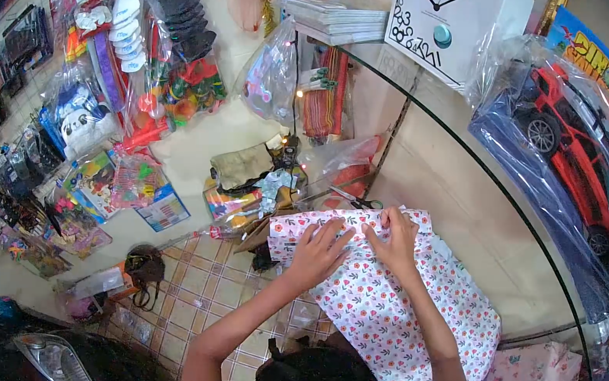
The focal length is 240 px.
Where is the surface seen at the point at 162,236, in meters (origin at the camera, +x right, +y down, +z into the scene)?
(-0.936, 0.289, 1.345)

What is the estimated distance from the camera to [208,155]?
2.197m

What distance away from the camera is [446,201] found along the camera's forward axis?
1.612 feet

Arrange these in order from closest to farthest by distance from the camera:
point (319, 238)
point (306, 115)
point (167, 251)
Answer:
point (319, 238) < point (306, 115) < point (167, 251)

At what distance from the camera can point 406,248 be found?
1.220 feet

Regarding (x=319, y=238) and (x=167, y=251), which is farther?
(x=167, y=251)

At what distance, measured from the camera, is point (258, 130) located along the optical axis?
1172 mm

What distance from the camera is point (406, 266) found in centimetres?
35.8

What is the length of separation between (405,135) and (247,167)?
31.13 inches

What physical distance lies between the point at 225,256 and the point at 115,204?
2.613ft

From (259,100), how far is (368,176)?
41.6cm

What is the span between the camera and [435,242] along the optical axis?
0.536m

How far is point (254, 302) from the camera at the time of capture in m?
0.395

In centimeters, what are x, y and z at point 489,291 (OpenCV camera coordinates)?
(45.7, 24.4, 41.6)

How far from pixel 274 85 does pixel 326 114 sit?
192 mm

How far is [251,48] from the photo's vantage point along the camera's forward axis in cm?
76.4

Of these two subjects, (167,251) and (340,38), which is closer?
(340,38)

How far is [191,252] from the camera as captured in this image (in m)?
1.494

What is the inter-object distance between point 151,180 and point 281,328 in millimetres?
1070

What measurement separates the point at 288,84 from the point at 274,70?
0.193 ft

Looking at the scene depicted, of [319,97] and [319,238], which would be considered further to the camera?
[319,97]

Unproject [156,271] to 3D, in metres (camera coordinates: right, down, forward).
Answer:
(-1.003, 0.526, 1.309)

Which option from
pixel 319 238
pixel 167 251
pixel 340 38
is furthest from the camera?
pixel 167 251
